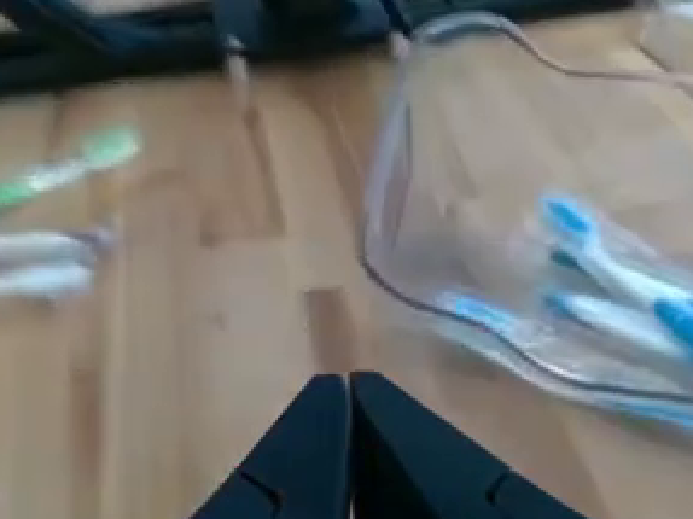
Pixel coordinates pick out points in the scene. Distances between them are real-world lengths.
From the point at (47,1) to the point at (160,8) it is 4 inches.
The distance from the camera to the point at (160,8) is 21 inches.
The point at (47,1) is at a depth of 18 inches.
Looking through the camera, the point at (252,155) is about 17 inches away.
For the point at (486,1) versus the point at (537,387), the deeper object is the point at (486,1).
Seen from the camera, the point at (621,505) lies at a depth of 11 inches.
